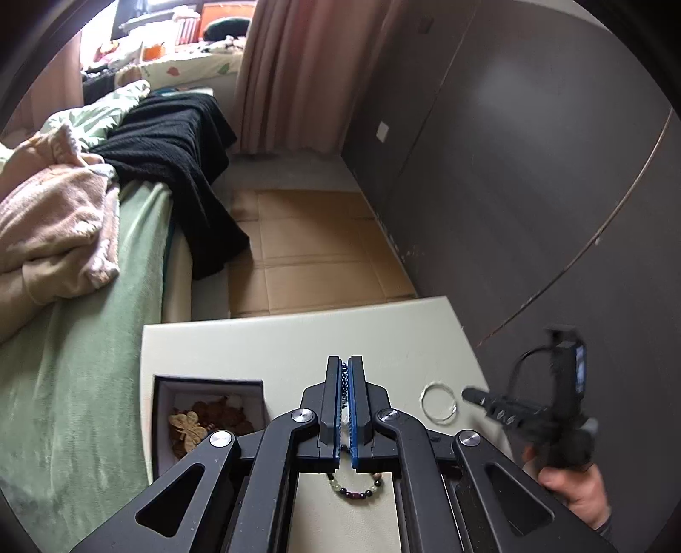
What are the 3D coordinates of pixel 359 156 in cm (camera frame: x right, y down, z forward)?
(9.0, -77.1, 130.8)

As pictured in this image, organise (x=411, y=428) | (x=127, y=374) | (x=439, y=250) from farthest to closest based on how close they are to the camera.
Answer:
(x=439, y=250)
(x=127, y=374)
(x=411, y=428)

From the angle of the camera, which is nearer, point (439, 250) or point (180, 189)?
point (180, 189)

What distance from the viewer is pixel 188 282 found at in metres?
0.611

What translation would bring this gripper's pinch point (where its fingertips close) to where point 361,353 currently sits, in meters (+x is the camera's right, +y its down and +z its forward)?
(0.022, 0.035, 0.180)

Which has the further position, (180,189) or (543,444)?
(180,189)

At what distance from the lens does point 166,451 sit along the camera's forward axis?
16.4 centimetres

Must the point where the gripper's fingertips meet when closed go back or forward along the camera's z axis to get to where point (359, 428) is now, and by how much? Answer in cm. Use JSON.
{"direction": "back", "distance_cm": 5.9}

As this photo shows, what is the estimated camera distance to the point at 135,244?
31.6 centimetres

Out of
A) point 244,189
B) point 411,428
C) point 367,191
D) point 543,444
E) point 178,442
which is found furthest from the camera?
point 367,191

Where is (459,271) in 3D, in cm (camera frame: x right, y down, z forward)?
(37.4, -7.6, 78.1)

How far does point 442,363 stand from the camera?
32.7cm

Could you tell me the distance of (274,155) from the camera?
1.358 metres

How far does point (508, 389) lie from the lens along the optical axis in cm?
60.6

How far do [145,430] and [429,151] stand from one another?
105.7cm

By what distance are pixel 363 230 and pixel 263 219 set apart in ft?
1.432

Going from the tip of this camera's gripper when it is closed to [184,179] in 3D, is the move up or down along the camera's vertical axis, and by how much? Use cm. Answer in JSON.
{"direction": "up", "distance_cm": 29.4}

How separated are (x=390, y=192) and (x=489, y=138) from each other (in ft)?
1.819

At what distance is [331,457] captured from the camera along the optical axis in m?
0.064

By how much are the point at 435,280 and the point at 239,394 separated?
2.655 feet

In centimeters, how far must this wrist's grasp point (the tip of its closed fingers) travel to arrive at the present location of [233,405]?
15.4

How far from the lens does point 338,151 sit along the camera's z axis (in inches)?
58.50

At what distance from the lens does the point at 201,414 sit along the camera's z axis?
20.2 centimetres

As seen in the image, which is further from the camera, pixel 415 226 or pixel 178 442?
pixel 415 226

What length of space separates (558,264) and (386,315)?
472 mm

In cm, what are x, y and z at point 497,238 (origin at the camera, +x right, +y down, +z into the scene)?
(42.9, -15.7, 62.6)

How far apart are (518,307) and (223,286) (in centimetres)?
89.3
